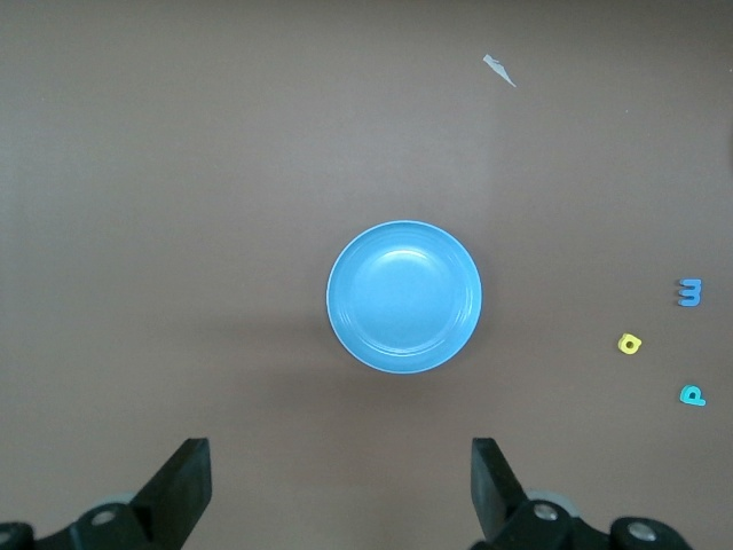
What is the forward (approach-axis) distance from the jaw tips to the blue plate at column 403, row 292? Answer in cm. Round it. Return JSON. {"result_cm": 42}
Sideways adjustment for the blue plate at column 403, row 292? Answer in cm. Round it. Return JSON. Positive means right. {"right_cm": 5}
